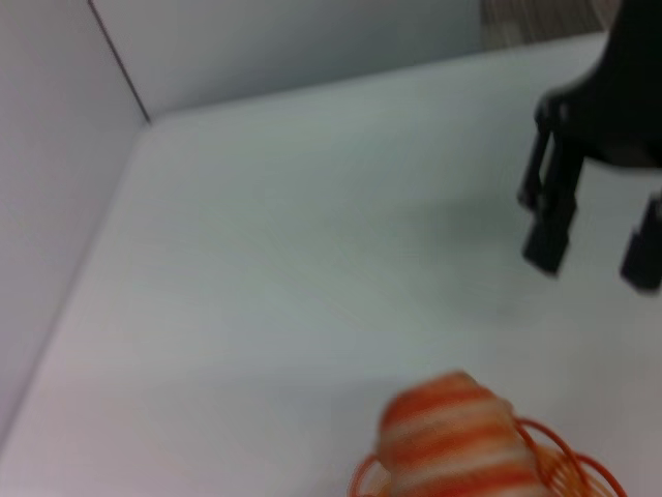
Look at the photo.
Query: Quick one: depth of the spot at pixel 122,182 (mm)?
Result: 602 mm.
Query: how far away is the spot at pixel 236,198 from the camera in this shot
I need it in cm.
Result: 55.5 cm.
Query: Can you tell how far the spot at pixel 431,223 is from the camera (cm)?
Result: 47.3 cm.
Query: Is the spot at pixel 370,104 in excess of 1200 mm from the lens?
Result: No.
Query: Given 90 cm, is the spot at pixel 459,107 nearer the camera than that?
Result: Yes.
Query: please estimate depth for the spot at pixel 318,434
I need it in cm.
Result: 37.3 cm.
